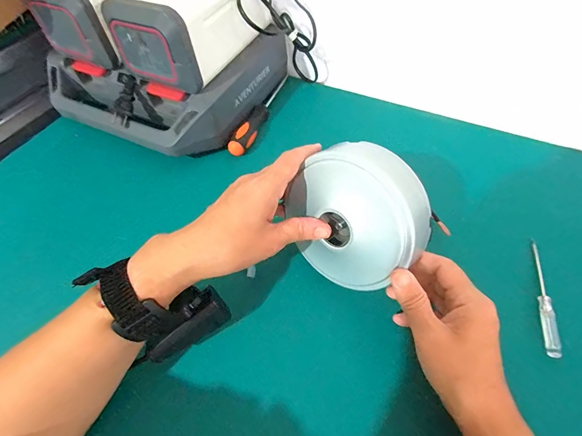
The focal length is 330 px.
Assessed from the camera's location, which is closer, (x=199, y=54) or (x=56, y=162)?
(x=199, y=54)

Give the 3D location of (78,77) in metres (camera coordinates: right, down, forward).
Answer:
(-0.304, -0.201, 0.478)

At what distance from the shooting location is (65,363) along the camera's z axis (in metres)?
0.225

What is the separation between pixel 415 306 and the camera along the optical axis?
0.831ft

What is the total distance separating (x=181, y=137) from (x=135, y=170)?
16.7cm

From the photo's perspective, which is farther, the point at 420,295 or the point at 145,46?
the point at 145,46

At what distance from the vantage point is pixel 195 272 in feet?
0.772

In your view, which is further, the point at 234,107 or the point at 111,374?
the point at 234,107

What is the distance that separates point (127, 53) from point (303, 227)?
299 millimetres

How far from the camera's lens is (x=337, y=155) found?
27.2 cm

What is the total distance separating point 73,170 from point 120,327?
35.8 cm

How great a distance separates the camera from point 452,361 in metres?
0.230

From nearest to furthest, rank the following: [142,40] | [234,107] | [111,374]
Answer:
[111,374], [142,40], [234,107]

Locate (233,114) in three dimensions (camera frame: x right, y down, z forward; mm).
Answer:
(-74, -133, 428)

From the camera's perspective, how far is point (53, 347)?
0.226 metres

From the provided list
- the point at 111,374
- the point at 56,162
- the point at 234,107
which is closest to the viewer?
the point at 111,374

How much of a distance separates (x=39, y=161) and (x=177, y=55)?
0.270 meters

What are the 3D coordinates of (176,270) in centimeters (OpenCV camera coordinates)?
(-7.9, 3.6, 23.0)

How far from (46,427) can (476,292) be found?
1.030ft

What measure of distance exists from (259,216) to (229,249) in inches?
1.32

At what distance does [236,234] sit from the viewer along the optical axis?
0.243 m

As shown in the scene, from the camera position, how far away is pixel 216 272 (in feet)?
0.798

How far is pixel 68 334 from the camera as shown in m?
0.227
